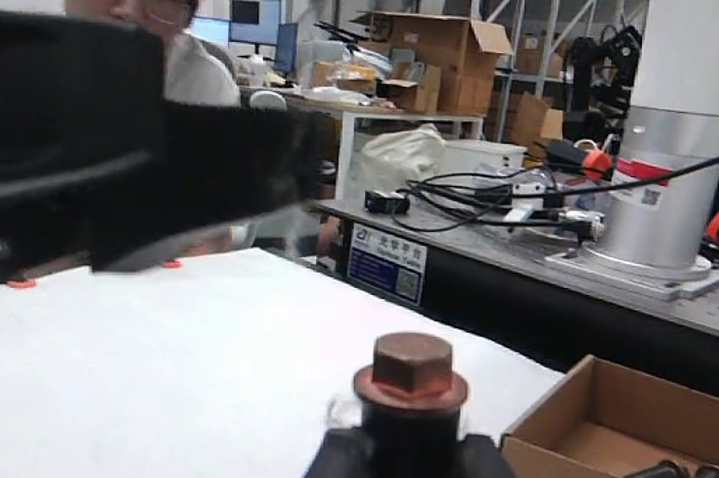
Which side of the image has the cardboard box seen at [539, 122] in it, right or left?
Right
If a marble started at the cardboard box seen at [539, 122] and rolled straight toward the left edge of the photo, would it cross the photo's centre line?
Yes
